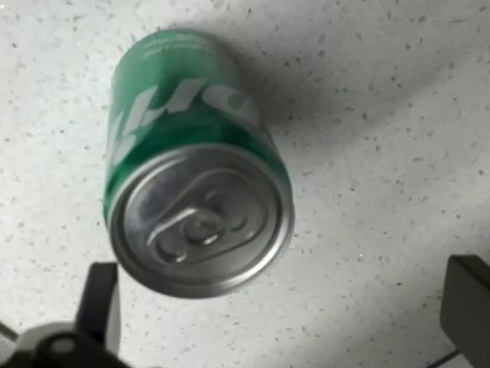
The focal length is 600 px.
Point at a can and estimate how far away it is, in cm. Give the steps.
Location: (197, 185)
Endpoints: (107, 163), (283, 163)
Apparent size = 283 - 107 = 176 px
Actual size ≈ 5.0 cm
Distance from the camera = focal length * actual size / apparent size = 600 * 5.0 / 176 = 17.0 cm
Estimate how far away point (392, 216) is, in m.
0.302
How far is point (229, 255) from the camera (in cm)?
18.0
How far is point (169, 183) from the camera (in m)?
0.166
